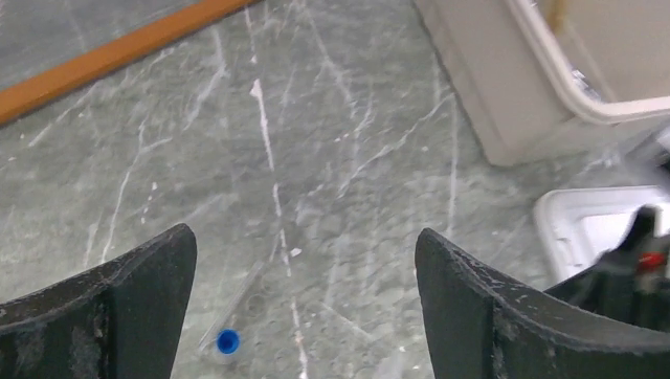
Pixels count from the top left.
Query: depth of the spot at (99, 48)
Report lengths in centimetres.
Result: Somewhere near 37.9 cm.
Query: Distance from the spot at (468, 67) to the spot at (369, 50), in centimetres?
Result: 10.8 cm
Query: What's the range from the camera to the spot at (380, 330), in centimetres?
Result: Maybe 37.4 cm.
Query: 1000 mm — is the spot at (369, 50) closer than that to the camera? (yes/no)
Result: yes
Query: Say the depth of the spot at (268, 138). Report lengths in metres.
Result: Maybe 0.417 m.
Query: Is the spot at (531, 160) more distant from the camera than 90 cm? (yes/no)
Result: no
